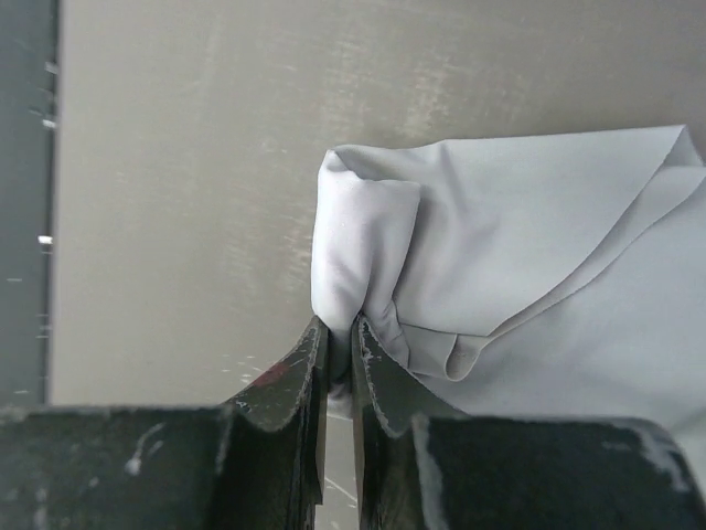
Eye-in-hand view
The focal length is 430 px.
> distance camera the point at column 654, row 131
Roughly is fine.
11 cm.
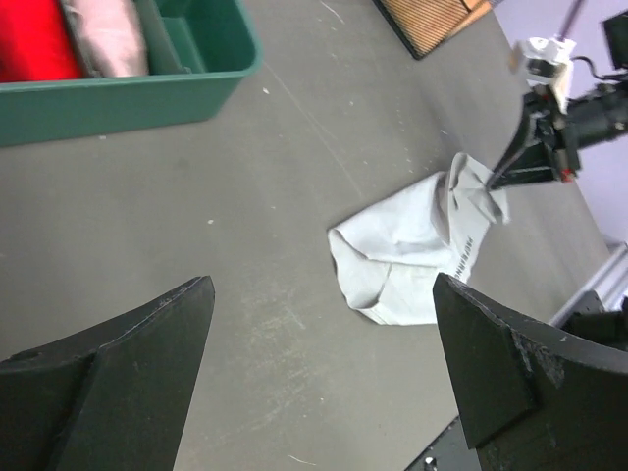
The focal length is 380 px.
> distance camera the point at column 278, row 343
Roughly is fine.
33 cm.
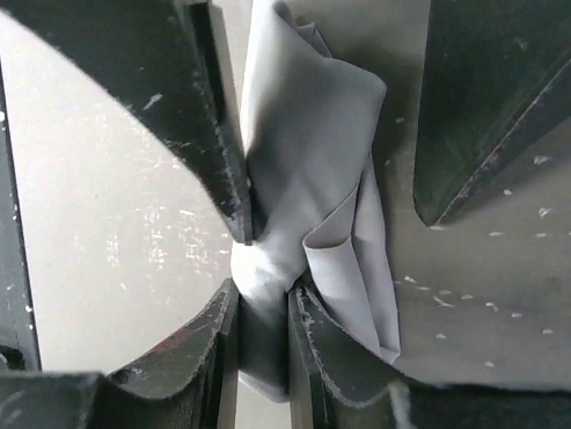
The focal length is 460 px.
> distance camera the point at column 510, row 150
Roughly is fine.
9 cm.
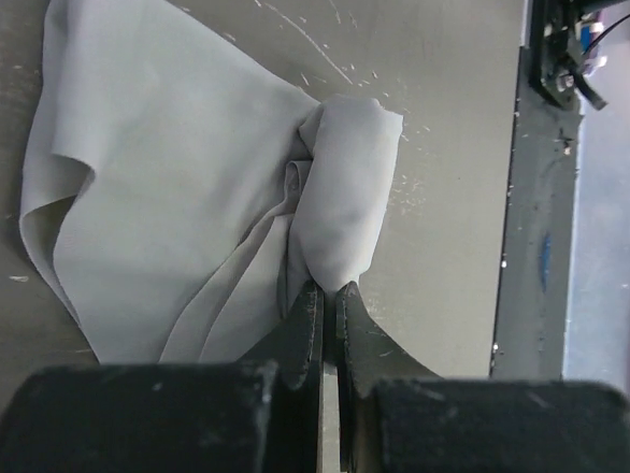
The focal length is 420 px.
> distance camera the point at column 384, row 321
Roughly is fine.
19 cm.
